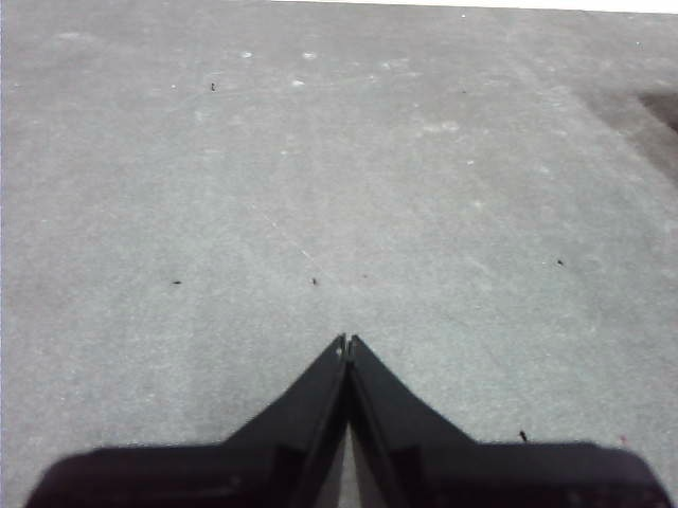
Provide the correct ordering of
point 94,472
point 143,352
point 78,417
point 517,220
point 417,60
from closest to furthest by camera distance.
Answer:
point 94,472, point 78,417, point 143,352, point 517,220, point 417,60

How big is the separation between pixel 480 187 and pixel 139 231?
0.742 ft

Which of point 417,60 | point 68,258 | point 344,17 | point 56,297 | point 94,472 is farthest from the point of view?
point 344,17

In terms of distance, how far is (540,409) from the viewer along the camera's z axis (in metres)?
0.214

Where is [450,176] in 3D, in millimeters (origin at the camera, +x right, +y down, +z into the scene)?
(75, -57, 349)

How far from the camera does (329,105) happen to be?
422 millimetres

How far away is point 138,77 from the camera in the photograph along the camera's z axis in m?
0.436

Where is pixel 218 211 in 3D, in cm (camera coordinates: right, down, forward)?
(-8.1, -2.7, 30.3)

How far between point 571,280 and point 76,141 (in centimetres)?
34.7

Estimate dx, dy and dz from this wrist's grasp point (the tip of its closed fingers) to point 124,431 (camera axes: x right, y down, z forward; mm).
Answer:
(-90, 45, 63)

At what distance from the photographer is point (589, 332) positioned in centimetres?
24.8

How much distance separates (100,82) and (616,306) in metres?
0.437

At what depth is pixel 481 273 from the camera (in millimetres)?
276

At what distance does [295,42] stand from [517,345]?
0.423 meters

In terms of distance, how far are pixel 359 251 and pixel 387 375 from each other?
18.0 cm

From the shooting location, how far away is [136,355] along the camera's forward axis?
222 millimetres

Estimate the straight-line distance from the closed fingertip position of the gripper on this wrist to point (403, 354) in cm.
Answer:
10.4

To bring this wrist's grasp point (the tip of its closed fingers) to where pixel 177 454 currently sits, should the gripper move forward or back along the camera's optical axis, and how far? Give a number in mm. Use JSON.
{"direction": "back", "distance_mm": 76}

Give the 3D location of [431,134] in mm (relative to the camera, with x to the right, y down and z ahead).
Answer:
(69, -98, 394)

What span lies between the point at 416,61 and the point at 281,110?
18.4 centimetres

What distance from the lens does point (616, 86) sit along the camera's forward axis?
49.3cm

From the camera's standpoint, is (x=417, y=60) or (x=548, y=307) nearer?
(x=548, y=307)

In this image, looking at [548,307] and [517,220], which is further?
[517,220]

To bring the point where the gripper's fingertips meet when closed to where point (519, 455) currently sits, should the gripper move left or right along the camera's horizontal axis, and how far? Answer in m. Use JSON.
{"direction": "right", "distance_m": 0.020}

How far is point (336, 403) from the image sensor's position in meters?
0.104

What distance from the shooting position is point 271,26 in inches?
22.04
